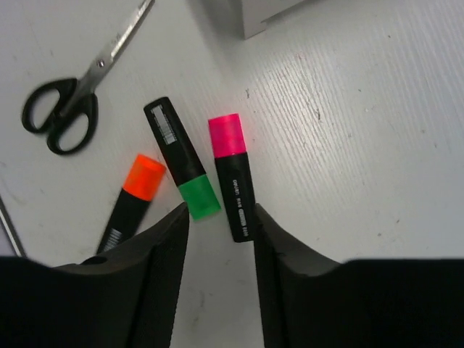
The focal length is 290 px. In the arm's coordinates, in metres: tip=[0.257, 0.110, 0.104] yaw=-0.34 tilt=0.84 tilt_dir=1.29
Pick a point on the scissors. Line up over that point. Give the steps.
Scissors: pixel (77, 101)
Where the gripper would land: (231, 193)
Offset right in the picture ~ -0.136 m
Offset up in the picture ~ 0.077 m
Picture right, in the arm's axes = (cos(yaw), sin(yaw)) = (cos(-0.34), sin(-0.34)) = (0.943, -0.333)
Picture up, in the arm's axes = (-sin(yaw), cos(yaw)) = (0.333, 0.943)
Move = offset right * picture right + offset up * picture up = -0.136 * (0.943, -0.333) + 0.077 * (0.333, 0.943) = (-0.103, 0.118) m
Target = tip + move = (0.257, 0.110) + (-0.103, 0.118) = (0.154, 0.228) m
Length of the move = sqrt((-0.103)**2 + 0.118**2) = 0.157 m
Already lined up (within 0.02 m)? 0.157 >= 0.02, so no
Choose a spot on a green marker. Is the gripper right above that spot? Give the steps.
Green marker: pixel (184, 164)
Where the gripper would land: (231, 193)
Offset right in the picture ~ -0.039 m
Offset up in the picture ~ 0.022 m
Picture right, in the arm's axes = (cos(yaw), sin(yaw)) = (cos(-0.34), sin(-0.34)) = (0.943, -0.333)
Picture up, in the arm's axes = (-sin(yaw), cos(yaw)) = (0.333, 0.943)
Move = offset right * picture right + offset up * picture up = -0.039 * (0.943, -0.333) + 0.022 * (0.333, 0.943) = (-0.029, 0.034) m
Target = tip + move = (0.257, 0.110) + (-0.029, 0.034) = (0.228, 0.144) m
Length of the move = sqrt((-0.029)**2 + 0.034**2) = 0.045 m
Lined up (within 0.02 m)? 0.045 >= 0.02, so no
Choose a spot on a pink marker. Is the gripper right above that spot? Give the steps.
Pink marker: pixel (229, 148)
Where the gripper would land: (231, 193)
Offset right in the picture ~ -0.001 m
Offset up in the picture ~ 0.036 m
Picture right, in the arm's axes = (cos(yaw), sin(yaw)) = (cos(-0.34), sin(-0.34)) = (0.943, -0.333)
Picture up, in the arm's axes = (-sin(yaw), cos(yaw)) = (0.333, 0.943)
Move = offset right * picture right + offset up * picture up = -0.001 * (0.943, -0.333) + 0.036 * (0.333, 0.943) = (0.011, 0.034) m
Target = tip + move = (0.257, 0.110) + (0.011, 0.034) = (0.268, 0.144) m
Length of the move = sqrt(0.011**2 + 0.034**2) = 0.036 m
Lined up (within 0.02 m)? 0.036 >= 0.02, so no
